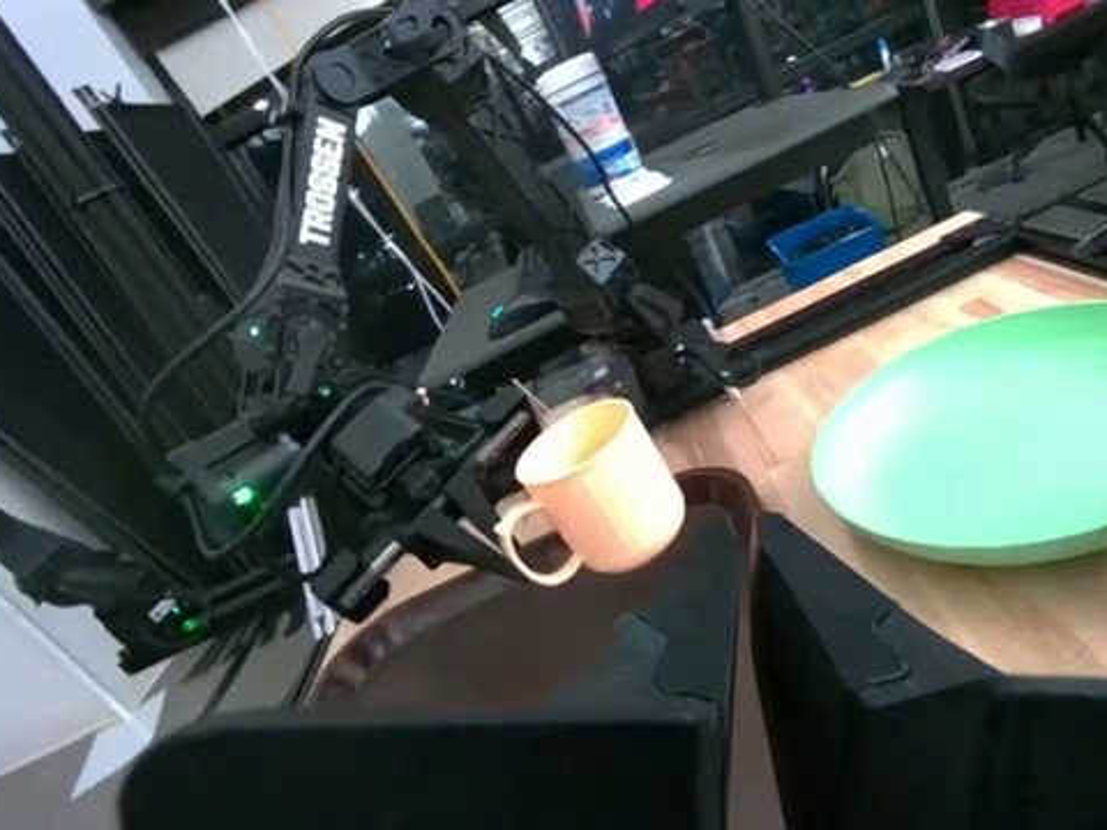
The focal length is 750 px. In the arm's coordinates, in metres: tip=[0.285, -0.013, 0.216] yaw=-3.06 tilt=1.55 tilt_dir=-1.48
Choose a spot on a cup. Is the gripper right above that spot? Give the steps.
Cup: pixel (596, 480)
Going straight down, the gripper lands: below the picture
Offset right in the picture ≈ -0.115 m
Offset up in the picture ≈ 0.320 m
Picture right, in the arm's axes = (cos(yaw), sin(yaw)) = (cos(-3.06), sin(-3.06)) = (-0.997, -0.082)
Picture up, in the arm's axes = (-sin(yaw), cos(yaw)) = (0.082, -0.997)
Move = offset right * picture right + offset up * picture up = -0.115 * (-0.997, -0.082) + 0.320 * (0.082, -0.997) = (0.141, -0.310) m
Goal = tip + move = (0.285, -0.013) + (0.141, -0.310) = (0.426, -0.323) m
Distance to move = sqrt(0.141^2 + (-0.310)^2) = 0.341 m
Lined up (within 0.02 m)? 0.341 >= 0.02, so no
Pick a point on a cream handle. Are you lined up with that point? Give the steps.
Cream handle: pixel (524, 508)
Going straight down, the gripper lands: below the picture
Offset right in the picture ≈ -0.169 m
Offset up in the picture ≈ 0.330 m
Picture right, in the arm's axes = (cos(yaw), sin(yaw)) = (cos(-3.06), sin(-3.06)) = (-0.997, -0.082)
Picture up, in the arm's axes = (-sin(yaw), cos(yaw)) = (0.082, -0.997)
Move = offset right * picture right + offset up * picture up = -0.169 * (-0.997, -0.082) + 0.330 * (0.082, -0.997) = (0.196, -0.315) m
Goal = tip + move = (0.285, -0.013) + (0.196, -0.315) = (0.481, -0.328) m
Distance to move = sqrt(0.196^2 + (-0.315)^2) = 0.371 m
Lined up (within 0.02 m)? 0.371 >= 0.02, so no
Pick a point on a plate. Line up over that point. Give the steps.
Plate: pixel (997, 446)
Going straight down, the gripper lands: below the picture
Offset right in the picture ≈ 0.120 m
Offset up in the picture ≈ 0.336 m
Picture right, in the arm's axes = (cos(yaw), sin(yaw)) = (cos(-3.06), sin(-3.06)) = (-0.997, -0.082)
Picture up, in the arm's axes = (-sin(yaw), cos(yaw)) = (0.082, -0.997)
Move = offset right * picture right + offset up * picture up = 0.120 * (-0.997, -0.082) + 0.336 * (0.082, -0.997) = (-0.092, -0.345) m
Goal = tip + move = (0.285, -0.013) + (-0.092, -0.345) = (0.193, -0.358) m
Distance to move = sqrt((-0.092)^2 + (-0.345)^2) = 0.357 m
Lined up already (within 0.02 m)? 0.357 >= 0.02, so no
